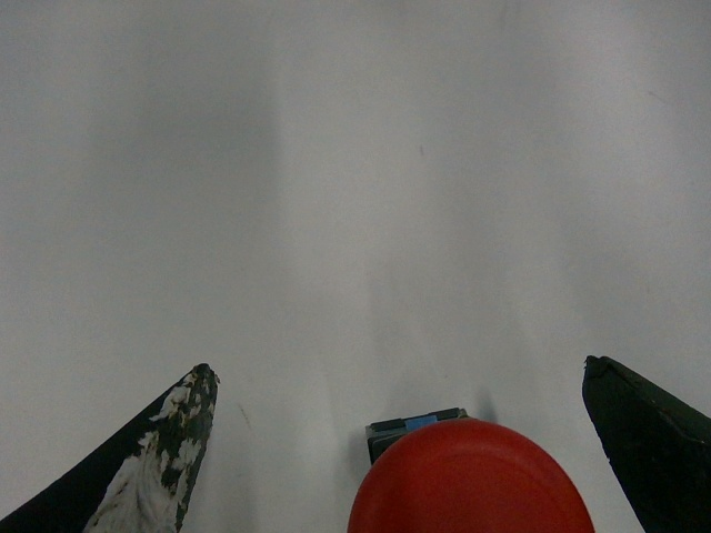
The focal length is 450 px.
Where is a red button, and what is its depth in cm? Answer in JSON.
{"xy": [456, 476], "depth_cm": 6.8}
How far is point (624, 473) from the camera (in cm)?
8.8
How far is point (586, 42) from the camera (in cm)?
17.9
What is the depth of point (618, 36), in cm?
18.0
